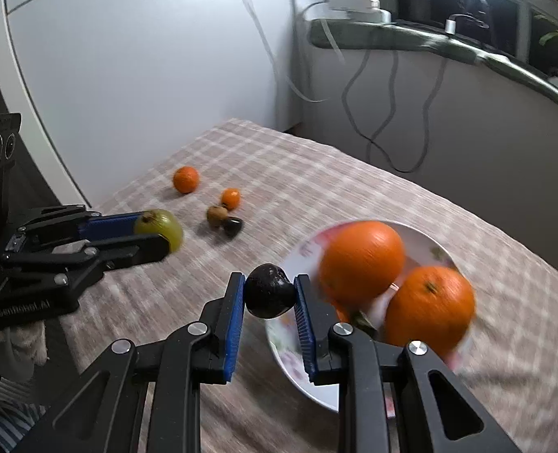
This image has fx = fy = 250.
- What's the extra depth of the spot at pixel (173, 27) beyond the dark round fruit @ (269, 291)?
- 20.6 cm
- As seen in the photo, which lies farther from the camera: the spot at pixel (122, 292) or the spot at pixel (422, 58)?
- the spot at pixel (422, 58)
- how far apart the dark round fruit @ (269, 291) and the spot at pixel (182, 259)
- 18.7 cm
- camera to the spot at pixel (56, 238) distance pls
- 12.8 cm
